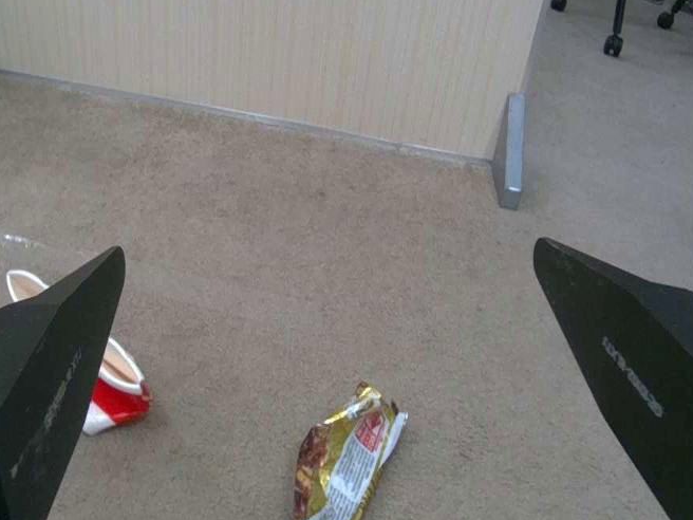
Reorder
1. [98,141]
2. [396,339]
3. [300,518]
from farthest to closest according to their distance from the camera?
[98,141] → [396,339] → [300,518]

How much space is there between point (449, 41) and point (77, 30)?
0.712 m

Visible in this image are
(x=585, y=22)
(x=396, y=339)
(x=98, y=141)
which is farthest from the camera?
(x=585, y=22)

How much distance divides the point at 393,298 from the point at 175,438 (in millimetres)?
326

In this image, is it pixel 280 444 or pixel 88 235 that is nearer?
pixel 280 444

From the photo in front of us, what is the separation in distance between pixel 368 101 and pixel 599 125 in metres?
0.647

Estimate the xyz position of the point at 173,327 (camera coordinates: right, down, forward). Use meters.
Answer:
(-0.204, 0.059, 0.589)

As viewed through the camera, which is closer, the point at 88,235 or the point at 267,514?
the point at 267,514

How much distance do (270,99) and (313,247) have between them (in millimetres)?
353

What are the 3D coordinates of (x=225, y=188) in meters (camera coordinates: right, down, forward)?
(-0.198, -0.087, 0.823)

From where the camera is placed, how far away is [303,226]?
78.4 centimetres

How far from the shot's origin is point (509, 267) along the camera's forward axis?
806mm

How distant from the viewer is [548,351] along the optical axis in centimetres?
68.7

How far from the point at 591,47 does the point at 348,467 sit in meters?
1.754

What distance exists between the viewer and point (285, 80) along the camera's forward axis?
3.261 ft

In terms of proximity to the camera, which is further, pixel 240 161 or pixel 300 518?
pixel 240 161

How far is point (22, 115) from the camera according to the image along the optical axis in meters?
0.874

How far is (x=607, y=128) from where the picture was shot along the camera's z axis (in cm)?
131.7

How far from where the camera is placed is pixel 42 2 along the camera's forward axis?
36.62 inches

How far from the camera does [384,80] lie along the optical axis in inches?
39.02

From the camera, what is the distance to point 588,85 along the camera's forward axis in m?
1.537

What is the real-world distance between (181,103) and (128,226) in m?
0.364

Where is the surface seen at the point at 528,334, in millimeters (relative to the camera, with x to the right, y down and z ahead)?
(234, 73, 704)
